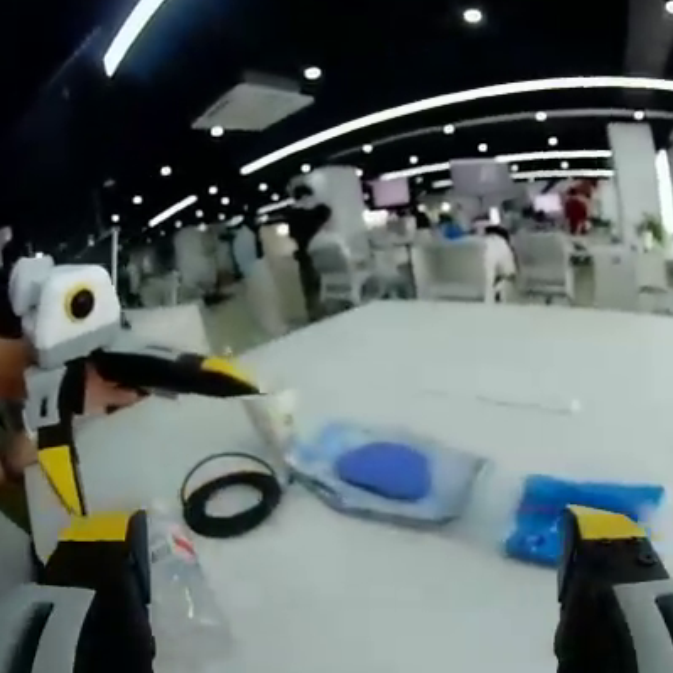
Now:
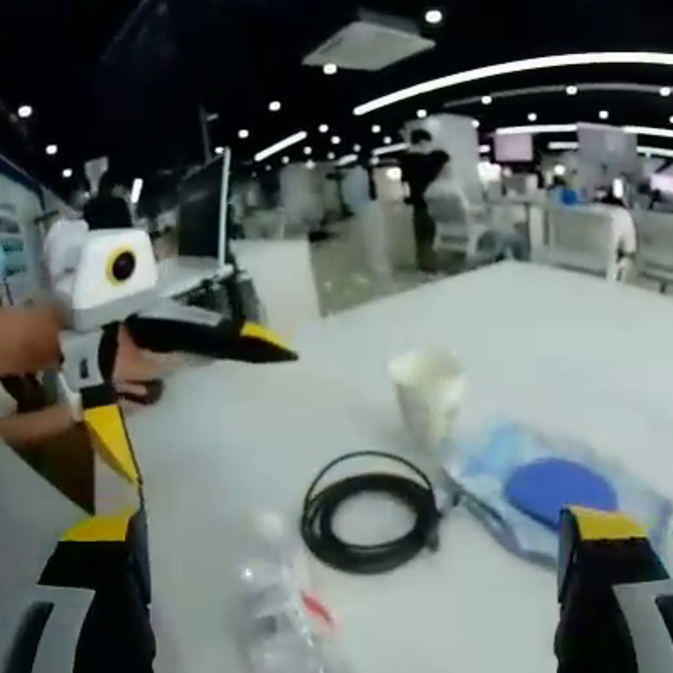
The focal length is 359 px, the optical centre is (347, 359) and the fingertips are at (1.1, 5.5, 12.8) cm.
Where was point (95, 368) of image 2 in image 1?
[54, 406]
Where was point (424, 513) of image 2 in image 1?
[268, 491]
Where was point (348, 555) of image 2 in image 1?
[213, 526]
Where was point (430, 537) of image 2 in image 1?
[273, 507]
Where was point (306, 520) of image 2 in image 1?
[185, 512]
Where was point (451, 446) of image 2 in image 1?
[291, 443]
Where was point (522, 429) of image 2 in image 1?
[351, 424]
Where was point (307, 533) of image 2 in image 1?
[187, 519]
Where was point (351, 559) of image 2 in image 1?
[216, 528]
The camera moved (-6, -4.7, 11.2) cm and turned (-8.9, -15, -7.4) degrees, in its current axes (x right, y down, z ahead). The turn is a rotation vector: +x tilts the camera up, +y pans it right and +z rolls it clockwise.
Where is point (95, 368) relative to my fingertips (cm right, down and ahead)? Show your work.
In image 1: (54, 406)
Lens distortion: too large to triangulate
Depth by eye ≈ 17.3 cm
Right of the camera ≈ -14.9 cm
Down from the camera ≈ 0.6 cm
From the fingertips = (right, down, depth) − fingertips = (-14.9, 0.6, 17.3) − (1.1, 5.5, 12.8) = (-16.0, -4.9, 4.5) cm
Between the fingers? no
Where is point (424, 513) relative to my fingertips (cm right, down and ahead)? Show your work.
In image 1: (268, 491)
Lens distortion: noticeable, but triangulation still works here
With the camera's turn undone = (268, 491) rotated by (8.9, 15, 7.4) degrees = (353, 423)
Disparity in y = 423 − 513 = -90 px
Pixels from centre = 423 − 359 = 64 px
Depth = (focal length × move down − pixels from centre × move ahead) / disparity = (359 × (-4.7) − 64 × 11.2) / (-90) = (-1687.3 − 716.8) / (-90) = -2404.1 / (-90) = 26.7 cm
Right of the camera ≈ 6.2 cm
Down from the camera ≈ 12.6 cm
From the fingertips = (right, down, depth) − fingertips = (6.2, 12.6, 26.7) − (1.1, 5.5, 12.8) = (5.1, 7.1, 13.9) cm
Between the fingers? no
